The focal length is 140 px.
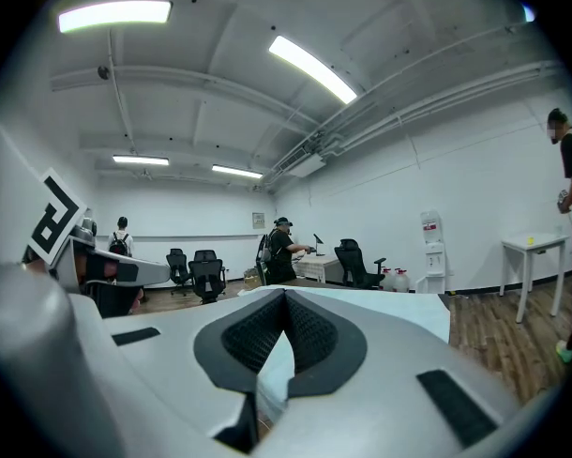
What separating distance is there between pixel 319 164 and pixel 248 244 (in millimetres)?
3194

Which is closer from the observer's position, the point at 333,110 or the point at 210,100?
the point at 210,100

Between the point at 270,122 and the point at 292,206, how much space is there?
2.504m

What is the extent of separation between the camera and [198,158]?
8.845ft

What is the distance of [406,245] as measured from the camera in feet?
6.247

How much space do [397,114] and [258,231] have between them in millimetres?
4577

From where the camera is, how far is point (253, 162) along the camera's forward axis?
343.3 centimetres

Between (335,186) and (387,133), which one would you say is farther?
(335,186)

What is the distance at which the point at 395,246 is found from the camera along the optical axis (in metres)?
2.061

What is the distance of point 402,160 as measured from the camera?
73.40 inches

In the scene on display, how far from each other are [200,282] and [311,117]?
3.643m

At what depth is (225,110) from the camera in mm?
1930

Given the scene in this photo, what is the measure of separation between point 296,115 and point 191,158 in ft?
8.641

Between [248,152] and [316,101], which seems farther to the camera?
[248,152]

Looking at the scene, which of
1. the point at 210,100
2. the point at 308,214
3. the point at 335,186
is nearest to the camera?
the point at 210,100

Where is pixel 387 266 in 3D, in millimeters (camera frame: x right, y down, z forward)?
(1792, 672, 2158)

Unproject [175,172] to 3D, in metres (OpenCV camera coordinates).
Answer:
(-2.912, -1.464, 3.014)

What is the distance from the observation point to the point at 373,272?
2368 mm

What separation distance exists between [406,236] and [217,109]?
12.718 feet

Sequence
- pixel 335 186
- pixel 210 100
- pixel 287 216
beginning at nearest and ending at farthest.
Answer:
pixel 210 100 → pixel 335 186 → pixel 287 216

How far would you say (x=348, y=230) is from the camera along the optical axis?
2.831 m

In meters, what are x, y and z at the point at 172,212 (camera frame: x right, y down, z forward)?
(-3.120, -0.418, 3.256)

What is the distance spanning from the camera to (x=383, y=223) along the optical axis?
7.312 ft
